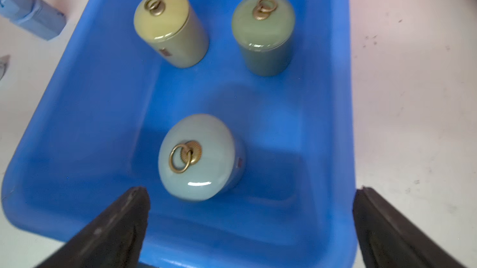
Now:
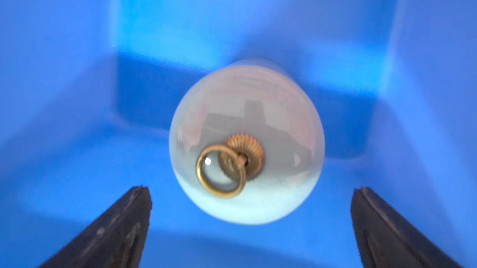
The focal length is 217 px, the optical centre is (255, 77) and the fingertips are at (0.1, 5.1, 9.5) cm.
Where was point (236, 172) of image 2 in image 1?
[186, 159]
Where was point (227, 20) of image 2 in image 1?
[205, 107]
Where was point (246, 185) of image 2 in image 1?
[191, 168]
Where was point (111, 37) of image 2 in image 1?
[137, 117]
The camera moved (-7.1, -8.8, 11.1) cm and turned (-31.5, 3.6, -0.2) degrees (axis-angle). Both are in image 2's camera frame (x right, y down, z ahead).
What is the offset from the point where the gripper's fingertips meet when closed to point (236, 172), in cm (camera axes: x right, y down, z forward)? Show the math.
Same point in image 1: (186, 159)
Lens distortion: small
Without the rotation = (186, 159) rotated by (31.5, -3.6, 0.2) degrees = (174, 36)
Shift in y = 36 - 172 = -136 px
Pixels from centre = 36 - 77 = -41 px
Depth = (focal length * move down - pixels from centre * move ahead) / shift = (217 * (-8.8) - (-41) * 11.1) / (-136) = (-1909.6 - (-455.1)) / (-136) = -1454.5 / (-136) = 10.7 cm
Right of the camera: about -0.9 cm
Down from the camera: about 4.4 cm
From the fingertips = (right, down, depth) - fingertips = (-0.9, 4.4, 10.7) - (0.1, 5.1, 9.5) = (-1.0, -0.7, 1.2) cm
Between the fingers? maybe
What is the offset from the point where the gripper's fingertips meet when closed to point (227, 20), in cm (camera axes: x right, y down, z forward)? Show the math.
Same point in image 1: (205, 107)
Lens distortion: small
Without the rotation = (205, 107) rotated by (31.5, -3.6, 0.2) degrees = (185, -19)
Shift in x = 185 - 227 = -42 px
Pixels from centre = 185 - 255 = -70 px
Depth = (focal length * move right - pixels from centre * move ahead) / shift = (217 * (-7.1) - (-70) * 11.1) / (-42) = (-1540.7 - (-777)) / (-42) = -763.7 / (-42) = 18.2 cm
Right of the camera: about -2.4 cm
Down from the camera: about -4.4 cm
From the fingertips = (right, down, depth) - fingertips = (-2.4, -4.4, 18.2) - (0.1, 5.1, 9.5) = (-2.5, -9.5, 8.7) cm
Between the fingers? no
